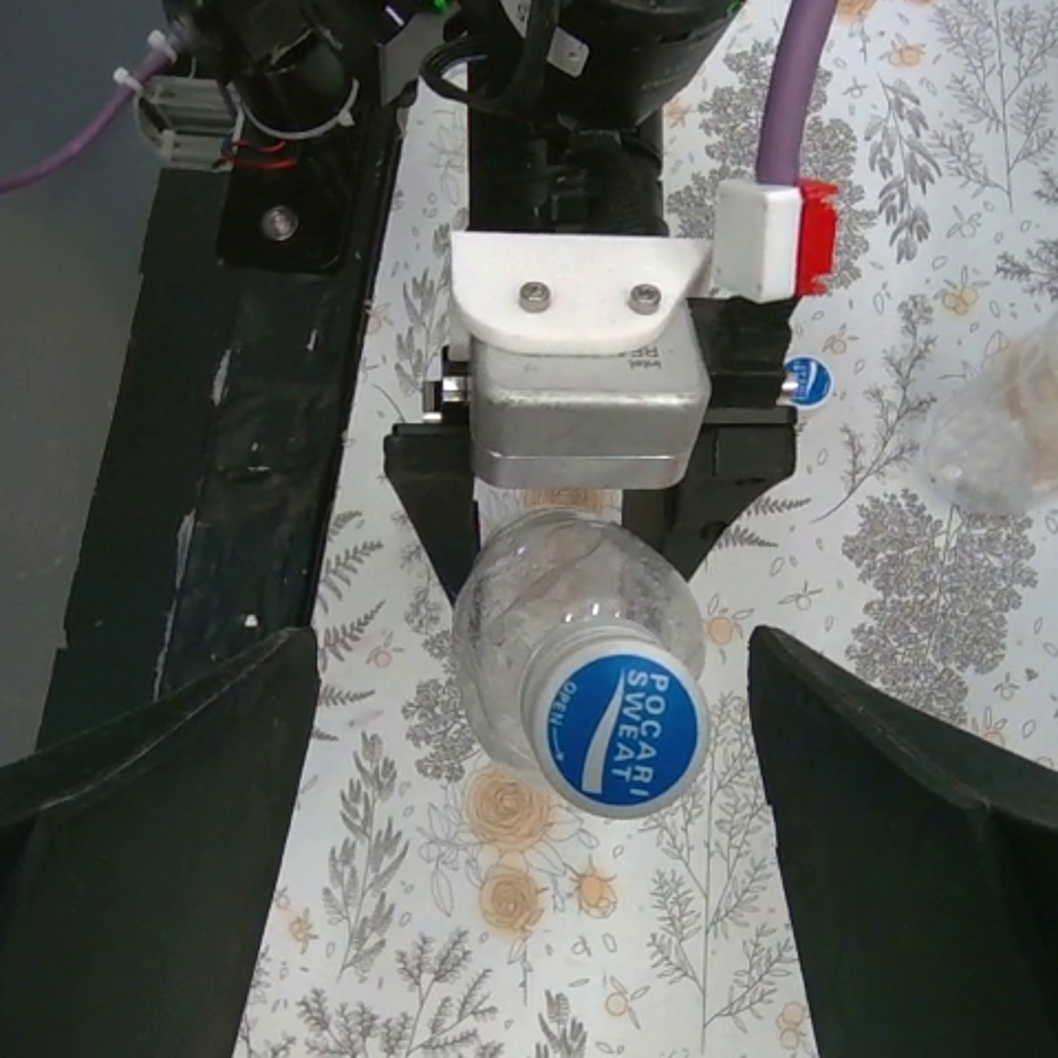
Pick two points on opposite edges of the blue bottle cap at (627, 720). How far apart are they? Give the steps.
Actual size ≈ 2.9 cm
Endpoints: (525, 720), (706, 720)
Size in pixels = 706 - 525 = 181 px
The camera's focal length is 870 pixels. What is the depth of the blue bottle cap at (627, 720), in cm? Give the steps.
Distance = focal length × actual size / size in pixels = 870 × 2.9 / 181 = 13.9 cm
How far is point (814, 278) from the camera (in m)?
0.147
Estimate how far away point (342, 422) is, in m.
0.447
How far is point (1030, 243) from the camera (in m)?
0.440
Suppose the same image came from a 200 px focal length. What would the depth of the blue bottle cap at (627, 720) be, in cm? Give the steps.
Distance = focal length × actual size / size in pixels = 200 × 2.9 / 181 = 3.2 cm
